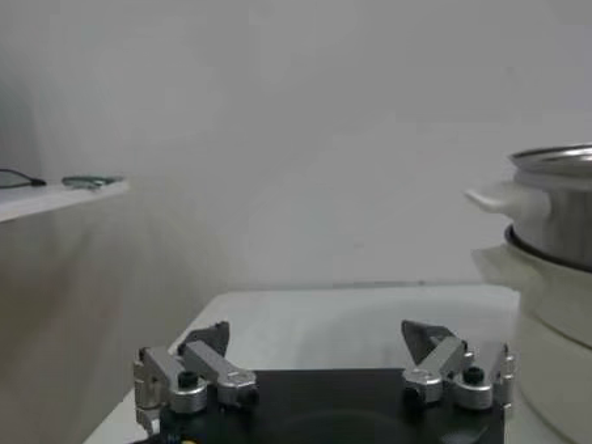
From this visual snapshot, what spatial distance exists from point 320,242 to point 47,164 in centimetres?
50.8

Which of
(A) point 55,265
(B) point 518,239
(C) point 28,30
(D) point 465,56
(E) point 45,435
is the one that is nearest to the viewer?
(B) point 518,239

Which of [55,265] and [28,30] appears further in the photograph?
[55,265]

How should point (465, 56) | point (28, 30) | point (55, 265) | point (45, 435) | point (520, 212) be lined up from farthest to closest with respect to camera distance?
point (45, 435) → point (55, 265) → point (28, 30) → point (465, 56) → point (520, 212)

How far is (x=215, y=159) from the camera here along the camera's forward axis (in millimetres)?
720

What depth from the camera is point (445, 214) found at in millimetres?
680

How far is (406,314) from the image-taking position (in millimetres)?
590

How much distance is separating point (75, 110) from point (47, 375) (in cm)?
52.7

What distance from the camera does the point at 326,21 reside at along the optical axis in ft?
2.141

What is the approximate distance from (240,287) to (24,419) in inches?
22.58

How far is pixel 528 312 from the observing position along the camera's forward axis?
1.198 feet

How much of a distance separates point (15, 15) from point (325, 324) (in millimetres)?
725

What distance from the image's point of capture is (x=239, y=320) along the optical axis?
24.39 inches

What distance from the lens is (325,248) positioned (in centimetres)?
72.0

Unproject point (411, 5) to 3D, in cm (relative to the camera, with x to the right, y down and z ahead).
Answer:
(16.9, -31.5, 63.0)

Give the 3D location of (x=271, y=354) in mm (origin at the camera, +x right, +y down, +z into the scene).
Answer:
(-29, 159, 515)

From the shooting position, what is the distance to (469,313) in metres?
0.579

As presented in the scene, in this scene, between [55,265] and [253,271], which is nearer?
[253,271]

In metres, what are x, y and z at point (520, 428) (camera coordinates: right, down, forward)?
(0.187, 0.172, 0.352)

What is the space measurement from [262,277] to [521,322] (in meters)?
0.448

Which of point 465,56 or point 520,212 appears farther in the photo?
point 465,56

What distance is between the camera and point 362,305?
2.092 feet

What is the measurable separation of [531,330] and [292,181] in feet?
1.418
